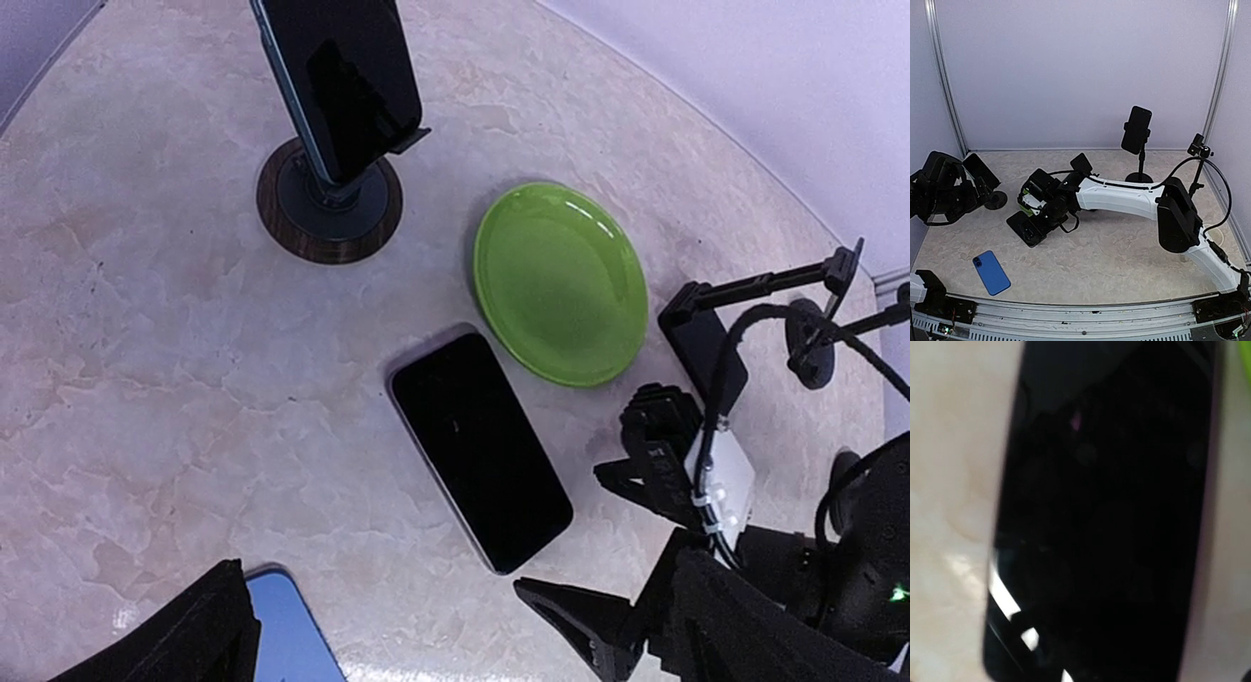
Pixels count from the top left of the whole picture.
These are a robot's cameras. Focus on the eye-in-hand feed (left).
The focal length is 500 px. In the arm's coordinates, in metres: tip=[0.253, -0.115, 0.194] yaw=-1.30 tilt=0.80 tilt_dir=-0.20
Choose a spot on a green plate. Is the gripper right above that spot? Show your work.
Green plate: at (559, 285)
Where the gripper would land: (318, 511)
Offset right in the picture ≈ 0.164 m
Offset up in the picture ≈ 0.150 m
Picture right, in the arm's axes = (cos(yaw), sin(yaw)) = (cos(-1.30), sin(-1.30)) = (0.267, -0.964)
Picture up, in the arm's axes = (-sin(yaw), cos(yaw)) = (0.964, 0.267)
Move = offset right · picture right + offset up · picture up = 0.164 · (0.267, -0.964) + 0.150 · (0.964, 0.267) = (0.188, -0.118) m
Goal = tip + move = (0.253, -0.115) + (0.188, -0.118) = (0.441, -0.233) m
Distance to move = √(0.188² + (-0.118)²) = 0.222 m
Lined up (within 0.02 m)? 0.222 ≥ 0.02, so no
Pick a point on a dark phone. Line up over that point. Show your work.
Dark phone: at (341, 86)
Where the gripper would land: (318, 511)
Offset right in the picture ≈ -0.016 m (measured in the arm's xy plane; from this camera angle, the point appears right of the landing spot)
Offset up in the picture ≈ 0.188 m
Picture right, in the arm's axes = (cos(yaw), sin(yaw)) = (cos(-1.30), sin(-1.30)) = (0.267, -0.964)
Picture up, in the arm's axes = (-sin(yaw), cos(yaw)) = (0.964, 0.267)
Move = offset right · picture right + offset up · picture up = -0.016 · (0.267, -0.964) + 0.188 · (0.964, 0.267) = (0.177, 0.066) m
Goal = tip + move = (0.253, -0.115) + (0.177, 0.066) = (0.430, -0.049) m
Distance to move = √(0.177² + 0.066²) = 0.189 m
Lined up already (within 0.02 m)? 0.189 ≥ 0.02, so no
